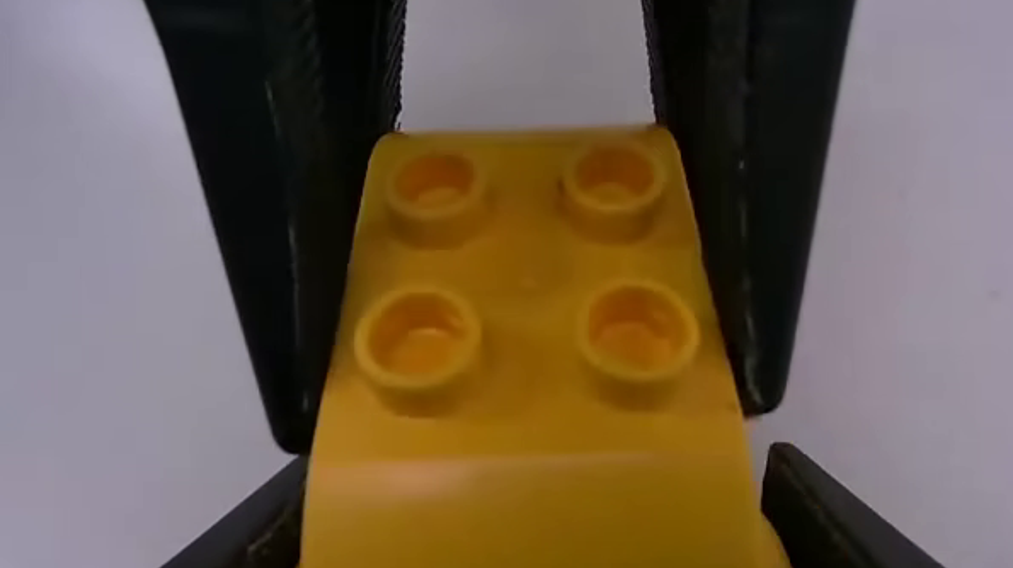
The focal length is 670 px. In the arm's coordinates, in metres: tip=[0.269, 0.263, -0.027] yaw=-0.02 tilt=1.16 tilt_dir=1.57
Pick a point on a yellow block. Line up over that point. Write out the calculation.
Yellow block: pixel (532, 458)
Where the gripper would land: (551, 488)
Offset right in the image ≈ 0.001 m
Offset up in the image ≈ -0.015 m, ignoring height (the point only appears above the landing spot because of the viewpoint)
Image right, in the arm's axes = (cos(yaw), sin(yaw)) = (cos(-0.02), sin(-0.02)) = (1.000, -0.020)
Image up, in the arm's axes = (-sin(yaw), cos(yaw)) = (0.020, 1.000)
Move = offset right × image right + offset up × image up = 0.001 × (1.000, -0.020) + (-0.015) × (0.020, 1.000) = (0.001, -0.015) m
Goal = tip + move = (0.269, 0.263) + (0.001, -0.015) = (0.270, 0.248) m
Distance to move = √(0.001² + (-0.015)²) = 0.015 m
Lined up before the move (within 0.02 m)? 0.015 < 0.02, so yes
